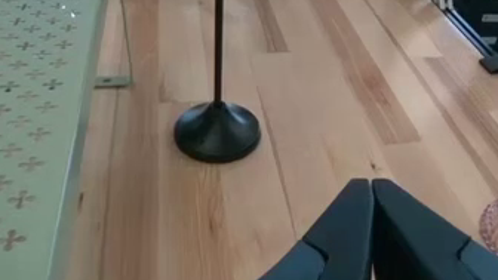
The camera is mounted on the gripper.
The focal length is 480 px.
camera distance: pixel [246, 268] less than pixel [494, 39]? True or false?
true
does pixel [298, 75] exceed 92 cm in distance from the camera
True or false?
false
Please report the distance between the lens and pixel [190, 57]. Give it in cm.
52.4 cm
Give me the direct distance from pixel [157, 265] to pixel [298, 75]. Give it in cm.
25.9 cm
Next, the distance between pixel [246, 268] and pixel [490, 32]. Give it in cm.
71.1 cm
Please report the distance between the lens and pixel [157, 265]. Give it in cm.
33.0 cm
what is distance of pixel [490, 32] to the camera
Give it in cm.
81.1 cm
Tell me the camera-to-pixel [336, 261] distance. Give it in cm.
6.8 cm
